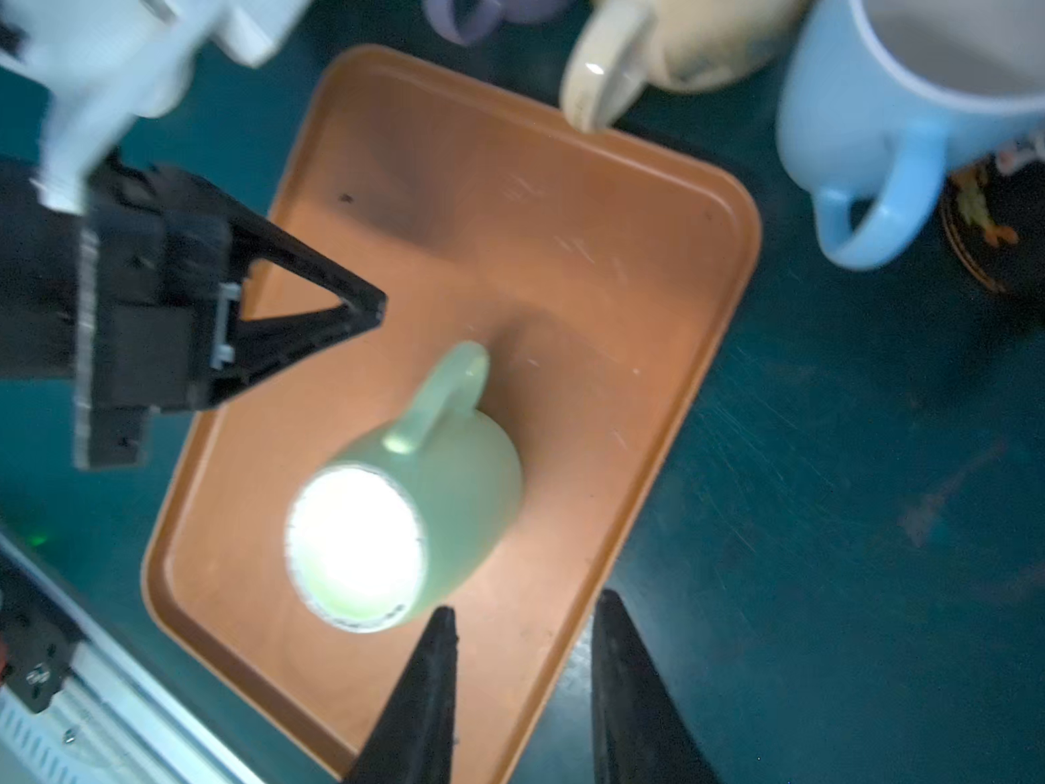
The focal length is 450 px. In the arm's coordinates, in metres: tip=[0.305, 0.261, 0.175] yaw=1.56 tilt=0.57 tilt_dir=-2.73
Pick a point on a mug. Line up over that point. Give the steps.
Mug: at (401, 515)
Going straight down, the gripper lands at: (574, 489)
Gap right in the picture ≈ -0.054 m
Gap up in the picture ≈ 0.006 m (measured parallel to the ground, though from here the point appears below the landing spot)
Picture right, in the arm's axes = (cos(yaw), sin(yaw)) = (cos(1.56), sin(1.56)) = (0.011, 1.000)
Picture up, in the arm's axes = (-sin(yaw), cos(yaw)) = (-1.000, 0.011)
Move = gap right × picture right + gap up × picture up = -0.054 × (0.011, 1.000) + 0.006 × (-1.000, 0.011) = (-0.007, -0.054) m
Target = tip + move = (0.305, 0.261) + (-0.007, -0.054) = (0.298, 0.207) m
Distance to move = √((-0.007)² + (-0.054)²) = 0.054 m
Lined up already (within 0.02 m)? 0.054 ≥ 0.02, so no
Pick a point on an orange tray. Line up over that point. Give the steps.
Orange tray: at (544, 241)
Going straight down, the gripper lands at: (574, 489)
Gap right in the picture ≈ -0.017 m
Gap up in the picture ≈ 0.131 m
Picture right, in the arm's axes = (cos(yaw), sin(yaw)) = (cos(1.56), sin(1.56)) = (0.011, 1.000)
Picture up, in the arm's axes = (-sin(yaw), cos(yaw)) = (-1.000, 0.011)
Move = gap right × picture right + gap up × picture up = -0.017 × (0.011, 1.000) + 0.131 × (-1.000, 0.011) = (-0.131, -0.016) m
Target = tip + move = (0.305, 0.261) + (-0.131, -0.016) = (0.174, 0.245) m
Distance to move = √((-0.131)² + (-0.016)²) = 0.132 m
Lined up already (within 0.02 m)? 0.132 ≥ 0.02, so no
